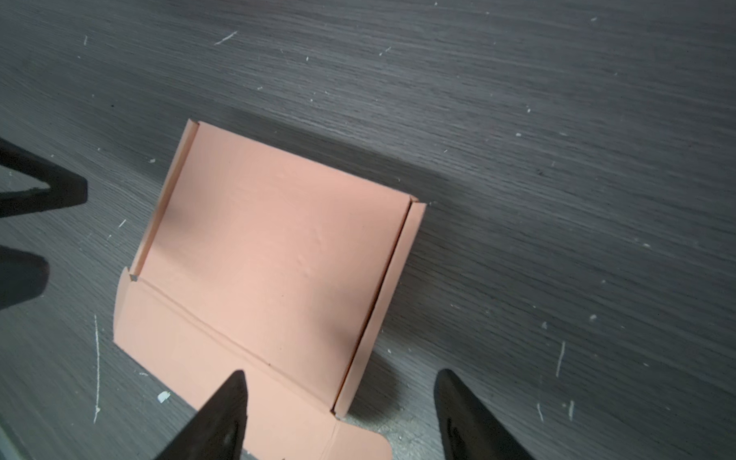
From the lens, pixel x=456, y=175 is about 16.8 cm away.
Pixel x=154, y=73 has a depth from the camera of 23.3 cm.
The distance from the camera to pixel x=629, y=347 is 14.2 cm.
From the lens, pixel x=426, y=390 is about 15.7 cm away.
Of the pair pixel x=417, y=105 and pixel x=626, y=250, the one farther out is pixel x=417, y=105.
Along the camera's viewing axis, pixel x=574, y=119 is 16.0 cm out.
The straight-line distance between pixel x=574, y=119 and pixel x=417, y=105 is 8.5 cm.
